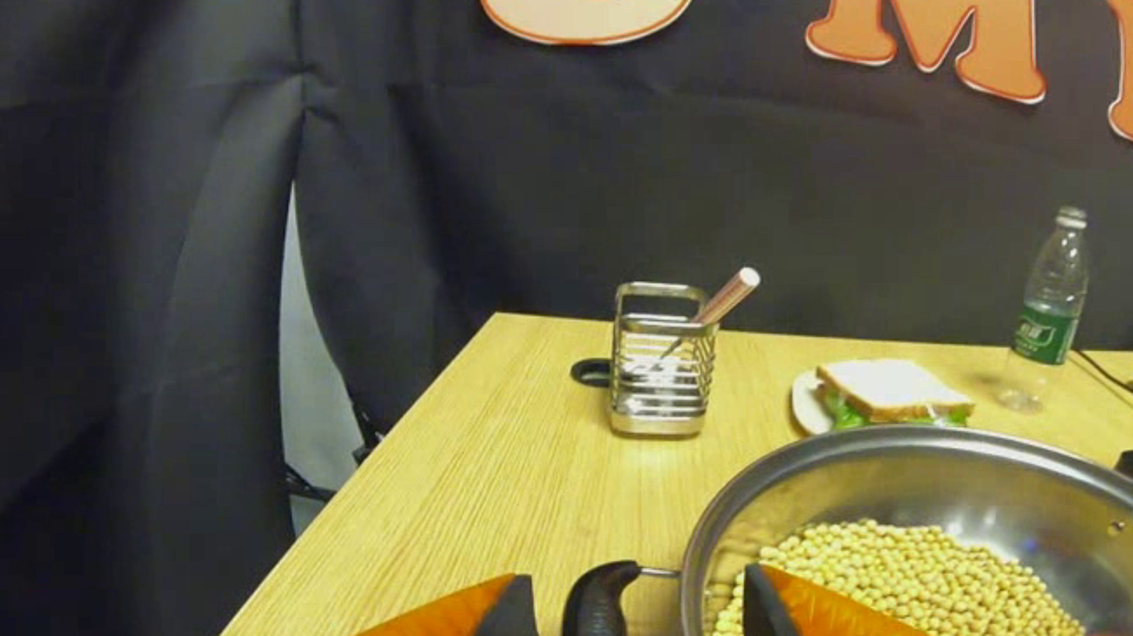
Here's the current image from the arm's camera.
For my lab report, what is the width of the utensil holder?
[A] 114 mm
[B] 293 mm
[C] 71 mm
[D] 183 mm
[C] 71 mm
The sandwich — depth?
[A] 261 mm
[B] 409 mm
[B] 409 mm
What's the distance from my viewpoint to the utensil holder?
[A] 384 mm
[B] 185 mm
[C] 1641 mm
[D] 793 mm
[A] 384 mm
